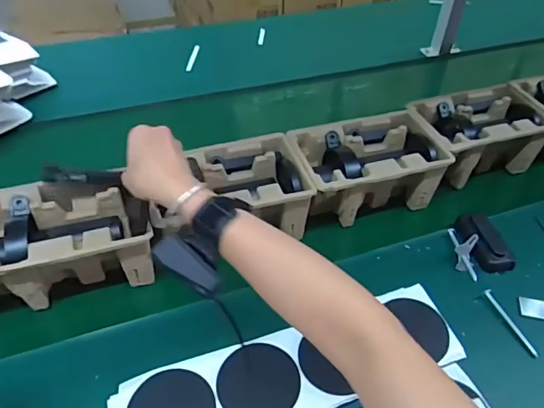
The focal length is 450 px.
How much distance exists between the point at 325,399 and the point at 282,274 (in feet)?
0.647

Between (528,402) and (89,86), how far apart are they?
1012 mm

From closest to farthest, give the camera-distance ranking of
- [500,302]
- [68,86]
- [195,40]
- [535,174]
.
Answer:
[500,302], [535,174], [68,86], [195,40]

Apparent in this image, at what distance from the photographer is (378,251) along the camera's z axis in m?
0.678

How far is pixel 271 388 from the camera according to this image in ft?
1.659

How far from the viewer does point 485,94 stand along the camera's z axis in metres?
0.826

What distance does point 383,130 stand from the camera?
735mm

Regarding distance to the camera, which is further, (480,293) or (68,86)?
(68,86)

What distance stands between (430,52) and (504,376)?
2.800 ft

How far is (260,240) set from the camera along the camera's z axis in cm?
39.5

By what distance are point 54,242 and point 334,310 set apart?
36.7 cm

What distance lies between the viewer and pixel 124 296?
642 mm

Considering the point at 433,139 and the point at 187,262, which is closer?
the point at 187,262

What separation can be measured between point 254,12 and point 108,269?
4.831ft

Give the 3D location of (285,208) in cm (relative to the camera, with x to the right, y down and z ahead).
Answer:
(2.0, 0.7, 64.5)

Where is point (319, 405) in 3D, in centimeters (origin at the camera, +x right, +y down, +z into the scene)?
(5.3, 22.5, 48.6)

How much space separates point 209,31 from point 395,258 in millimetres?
857

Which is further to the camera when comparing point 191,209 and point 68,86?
point 68,86

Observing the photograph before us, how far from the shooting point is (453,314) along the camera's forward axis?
0.606 m

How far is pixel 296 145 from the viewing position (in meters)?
0.689

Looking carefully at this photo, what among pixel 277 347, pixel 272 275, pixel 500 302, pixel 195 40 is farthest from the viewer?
pixel 195 40

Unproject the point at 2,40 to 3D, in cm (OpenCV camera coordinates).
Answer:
(-57.4, -34.7, 100.1)

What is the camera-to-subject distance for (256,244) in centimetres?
39.4
